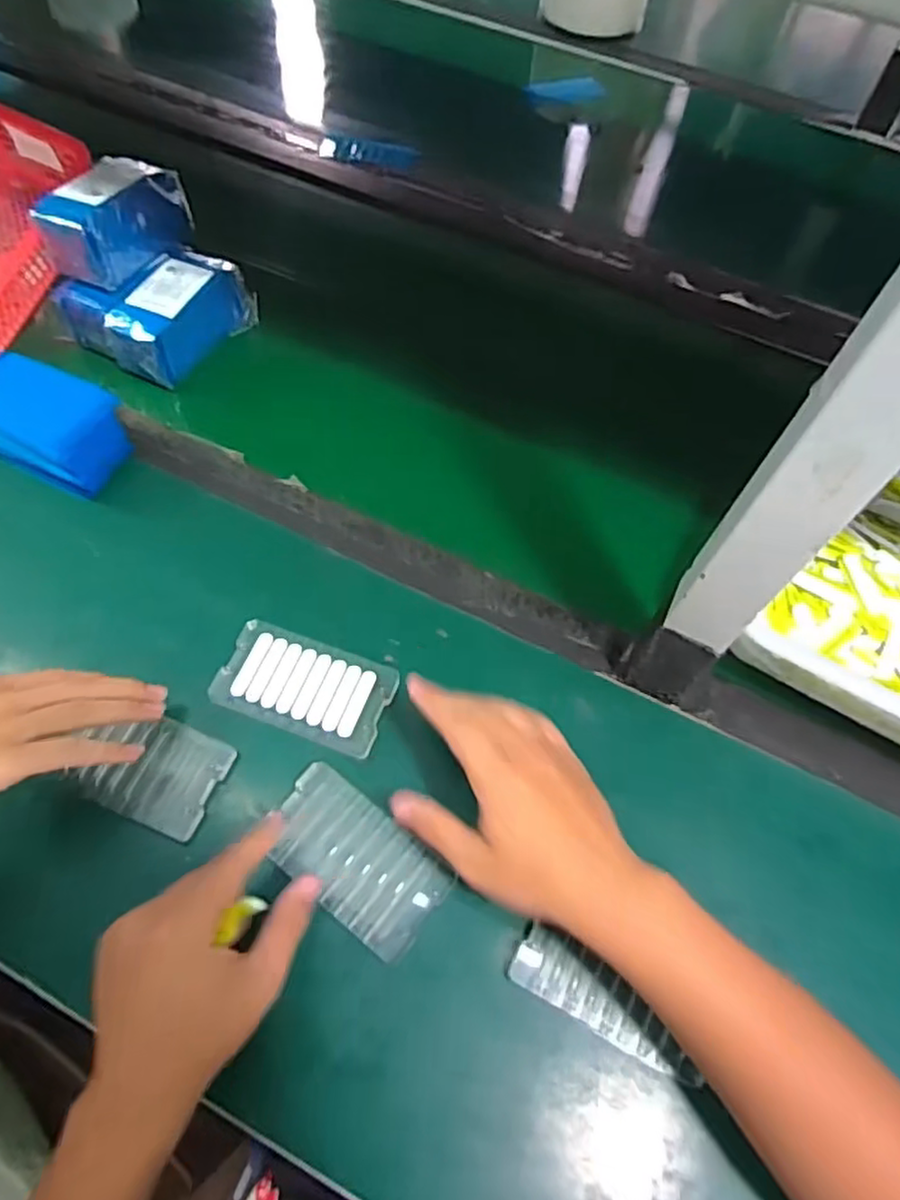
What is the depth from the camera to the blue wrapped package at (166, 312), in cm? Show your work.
Edge pixels: (76, 340), (255, 295)
True size across the view ≈ 17.7 cm
Size in pixels = √((255 - 76)² + (340 - 295)²) = 185 px
Focal length ≈ 690 px
Distance = focal length · true size / size in pixels = 690 · 17.7 / 185 = 66.0 cm
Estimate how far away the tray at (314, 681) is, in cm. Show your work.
Edge pixels: (217, 671), (377, 733)
True size across the view ≈ 12.4 cm
Size in pixels = √((377 - 217)² + (733 - 671)²) = 172 px
Distance = focal length · true size / size in pixels = 690 · 12.4 / 172 = 49.7 cm
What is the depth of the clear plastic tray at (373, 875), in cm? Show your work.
Edge pixels: (283, 801), (423, 922)
True size across the view ≈ 11.9 cm
Size in pixels = √((423 - 283)² + (922 - 801)²) = 185 px
Distance = focal length · true size / size in pixels = 690 · 11.9 / 185 = 44.4 cm
